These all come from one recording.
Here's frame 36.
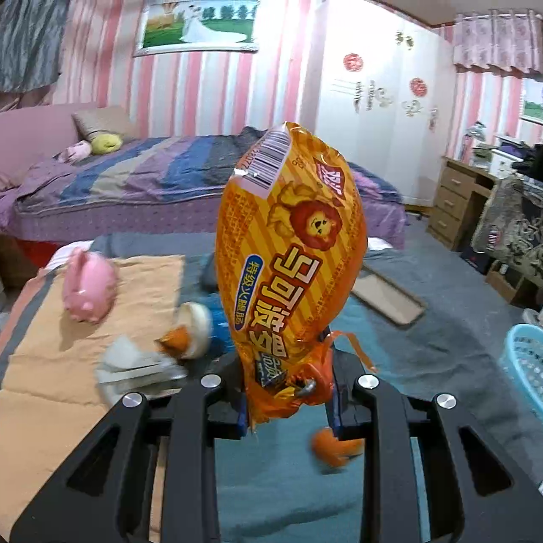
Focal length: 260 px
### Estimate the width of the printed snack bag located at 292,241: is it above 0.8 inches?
yes

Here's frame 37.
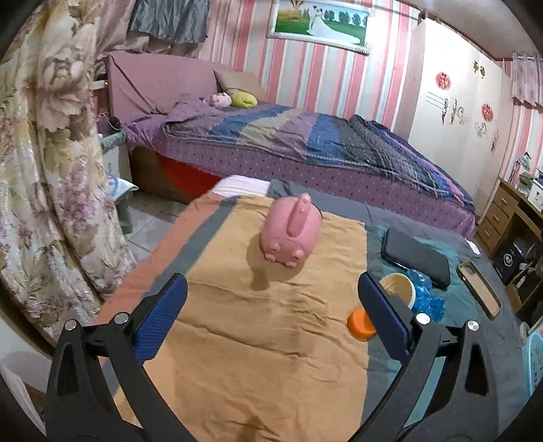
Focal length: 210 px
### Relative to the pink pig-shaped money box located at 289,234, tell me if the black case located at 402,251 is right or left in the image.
right

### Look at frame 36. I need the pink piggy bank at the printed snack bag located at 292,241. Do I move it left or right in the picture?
right

